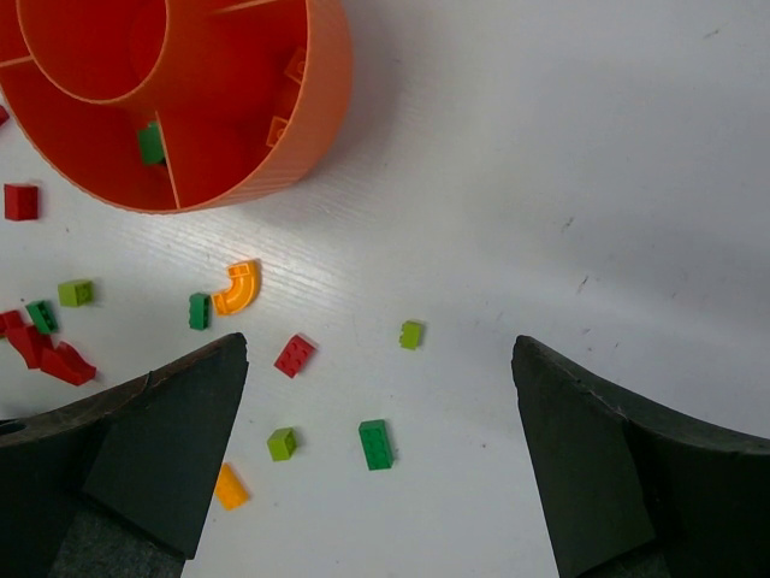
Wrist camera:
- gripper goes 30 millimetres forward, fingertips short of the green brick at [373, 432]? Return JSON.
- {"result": true}
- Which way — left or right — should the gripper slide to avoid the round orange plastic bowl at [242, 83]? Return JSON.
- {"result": "right"}
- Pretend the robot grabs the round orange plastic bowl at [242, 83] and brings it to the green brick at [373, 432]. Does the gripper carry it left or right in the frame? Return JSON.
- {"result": "right"}
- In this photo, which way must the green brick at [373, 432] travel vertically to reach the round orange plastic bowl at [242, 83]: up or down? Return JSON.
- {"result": "up"}
